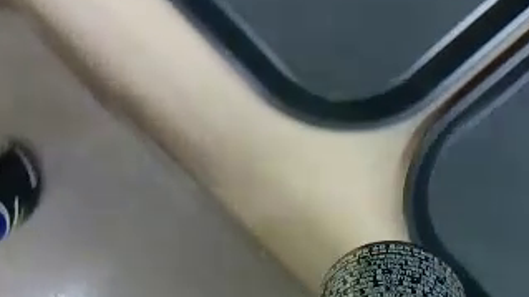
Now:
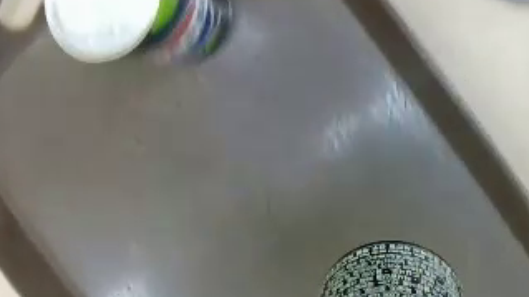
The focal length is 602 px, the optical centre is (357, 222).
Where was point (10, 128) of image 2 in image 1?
out of view
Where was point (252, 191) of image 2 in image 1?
out of view
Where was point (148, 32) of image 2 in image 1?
out of view
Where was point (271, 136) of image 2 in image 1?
[102, 285]
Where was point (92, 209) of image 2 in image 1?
out of view
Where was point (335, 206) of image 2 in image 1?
out of view
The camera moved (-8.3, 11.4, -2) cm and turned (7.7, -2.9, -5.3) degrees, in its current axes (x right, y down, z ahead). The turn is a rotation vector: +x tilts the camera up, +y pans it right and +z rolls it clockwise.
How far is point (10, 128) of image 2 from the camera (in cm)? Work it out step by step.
Same point in image 1: out of view, so can't triangulate
Depth by eye ≈ 34.2 cm
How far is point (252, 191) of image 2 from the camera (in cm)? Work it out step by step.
Same point in image 1: out of view, so can't triangulate
Depth by eye ≈ 34.5 cm
